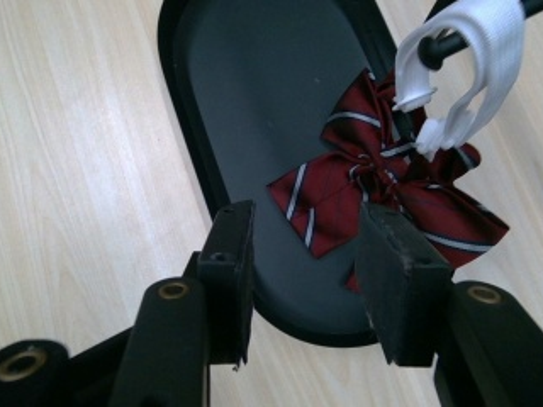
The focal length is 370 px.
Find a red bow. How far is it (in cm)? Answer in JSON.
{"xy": [375, 172], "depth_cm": 22.8}
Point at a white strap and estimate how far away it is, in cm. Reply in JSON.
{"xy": [487, 21], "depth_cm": 8.4}
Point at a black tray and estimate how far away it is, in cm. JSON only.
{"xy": [265, 58], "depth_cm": 27.7}
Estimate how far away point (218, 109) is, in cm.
27.7
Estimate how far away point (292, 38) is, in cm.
27.7
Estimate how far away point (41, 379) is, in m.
0.052
